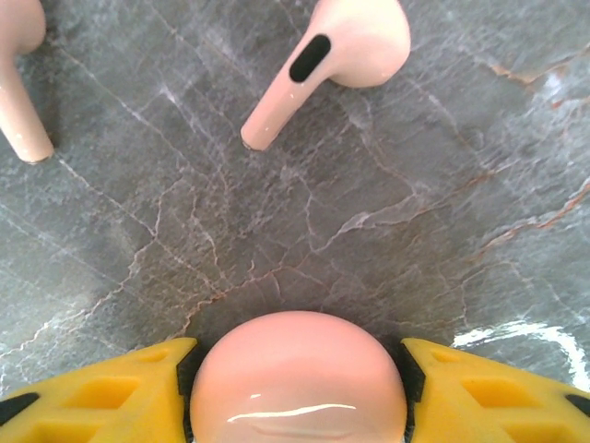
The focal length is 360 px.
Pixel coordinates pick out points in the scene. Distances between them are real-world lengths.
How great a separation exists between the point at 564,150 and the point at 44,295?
0.119 meters

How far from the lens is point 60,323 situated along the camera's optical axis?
0.295 ft

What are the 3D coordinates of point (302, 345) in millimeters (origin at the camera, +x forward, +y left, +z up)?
(71, -1, -25)

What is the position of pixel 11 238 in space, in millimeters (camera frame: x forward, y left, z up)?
(80, 65, -5)

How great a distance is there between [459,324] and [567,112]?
2.01 inches

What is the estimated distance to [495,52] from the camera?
2.49 inches

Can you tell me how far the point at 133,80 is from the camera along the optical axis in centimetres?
6.6

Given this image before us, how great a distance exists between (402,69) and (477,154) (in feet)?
0.074

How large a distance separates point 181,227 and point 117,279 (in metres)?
0.022

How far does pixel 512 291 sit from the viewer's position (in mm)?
83

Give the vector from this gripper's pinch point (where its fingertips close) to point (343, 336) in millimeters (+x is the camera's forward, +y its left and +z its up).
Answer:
(-20, -9, 11)

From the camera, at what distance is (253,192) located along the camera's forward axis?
7.5 cm

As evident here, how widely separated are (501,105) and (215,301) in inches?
2.89

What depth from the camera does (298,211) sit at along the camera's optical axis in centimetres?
7.6

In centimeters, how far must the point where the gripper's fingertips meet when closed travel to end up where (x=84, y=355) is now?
5.7

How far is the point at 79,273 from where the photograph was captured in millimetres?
84

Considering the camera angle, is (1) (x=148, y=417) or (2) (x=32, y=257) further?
(2) (x=32, y=257)

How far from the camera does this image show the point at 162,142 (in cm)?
7.1

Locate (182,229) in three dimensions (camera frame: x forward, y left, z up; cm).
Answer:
(7.9, 2.5, -0.2)

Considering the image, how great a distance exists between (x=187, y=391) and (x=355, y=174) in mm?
61

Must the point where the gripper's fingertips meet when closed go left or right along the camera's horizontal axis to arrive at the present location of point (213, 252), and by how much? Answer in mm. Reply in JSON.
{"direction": "left", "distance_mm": 19}

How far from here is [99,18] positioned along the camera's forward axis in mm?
62
